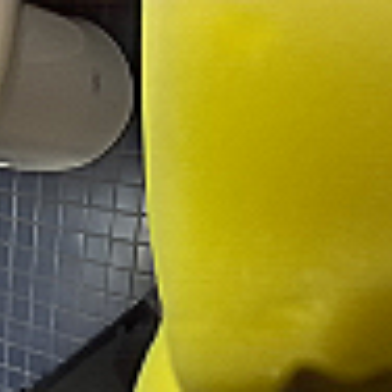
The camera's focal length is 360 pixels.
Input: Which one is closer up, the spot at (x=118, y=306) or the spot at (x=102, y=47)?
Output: The spot at (x=102, y=47)
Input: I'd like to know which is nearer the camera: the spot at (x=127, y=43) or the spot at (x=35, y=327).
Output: The spot at (x=127, y=43)
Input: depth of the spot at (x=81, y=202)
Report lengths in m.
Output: 0.651 meters
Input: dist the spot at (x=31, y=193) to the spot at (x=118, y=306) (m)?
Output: 0.264 meters
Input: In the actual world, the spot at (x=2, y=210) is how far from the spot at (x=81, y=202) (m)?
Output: 0.172 meters
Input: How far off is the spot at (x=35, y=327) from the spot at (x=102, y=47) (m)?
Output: 0.532 meters
